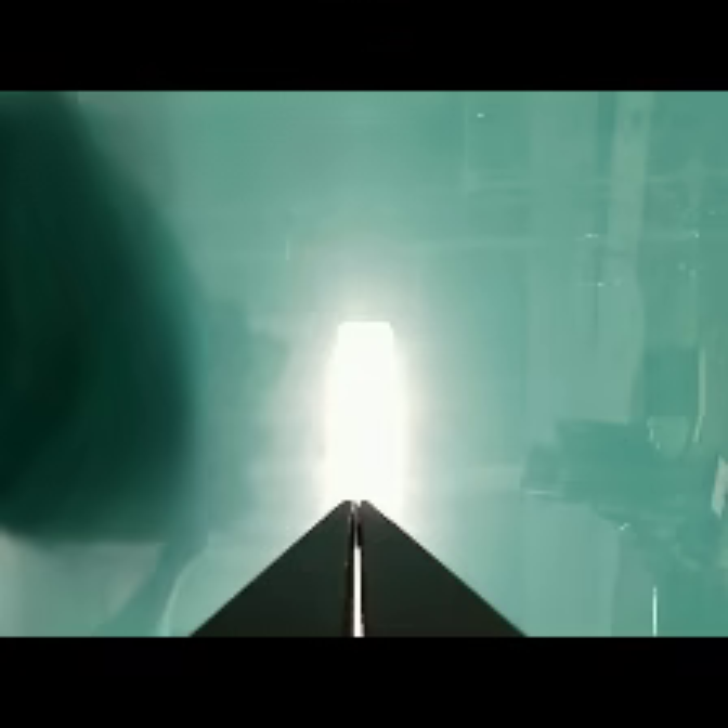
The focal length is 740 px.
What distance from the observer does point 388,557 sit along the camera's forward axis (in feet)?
0.43

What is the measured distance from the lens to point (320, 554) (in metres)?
0.13

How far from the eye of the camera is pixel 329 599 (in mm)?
117

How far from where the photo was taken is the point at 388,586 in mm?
120

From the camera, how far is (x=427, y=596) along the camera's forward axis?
11.5 cm

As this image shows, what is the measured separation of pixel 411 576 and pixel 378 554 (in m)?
0.01

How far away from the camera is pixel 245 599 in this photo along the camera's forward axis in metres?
0.12

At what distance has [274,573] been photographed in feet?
0.41

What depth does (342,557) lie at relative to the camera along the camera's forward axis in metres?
0.13

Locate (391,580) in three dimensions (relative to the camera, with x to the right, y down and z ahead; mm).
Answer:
(12, 29, 122)

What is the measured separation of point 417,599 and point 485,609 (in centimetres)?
1.0

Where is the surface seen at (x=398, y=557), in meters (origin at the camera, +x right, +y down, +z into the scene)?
(0.014, 0.027, 0.132)

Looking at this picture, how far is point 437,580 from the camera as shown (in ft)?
0.40

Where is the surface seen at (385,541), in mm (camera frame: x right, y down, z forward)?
(13, 26, 140)
